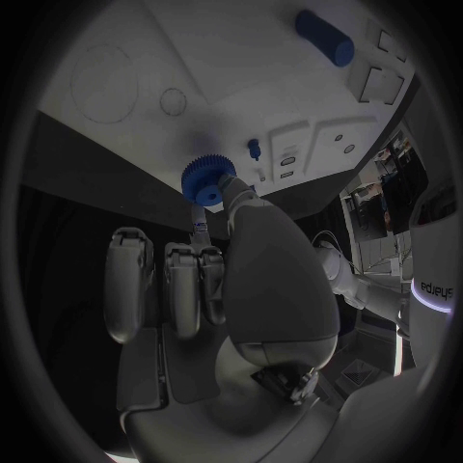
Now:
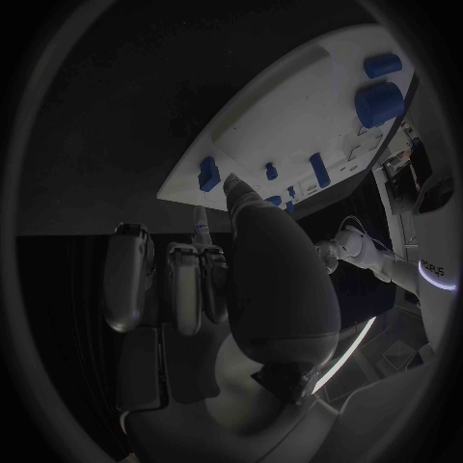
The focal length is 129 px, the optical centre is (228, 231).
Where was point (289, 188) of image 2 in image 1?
[251, 142]
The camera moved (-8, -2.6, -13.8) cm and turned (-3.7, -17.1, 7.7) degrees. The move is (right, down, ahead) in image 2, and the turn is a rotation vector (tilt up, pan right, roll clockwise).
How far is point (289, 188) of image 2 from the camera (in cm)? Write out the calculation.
In image 1: (251, 142)
Lens distortion: too large to triangulate
Estimated depth ~ 26.3 cm
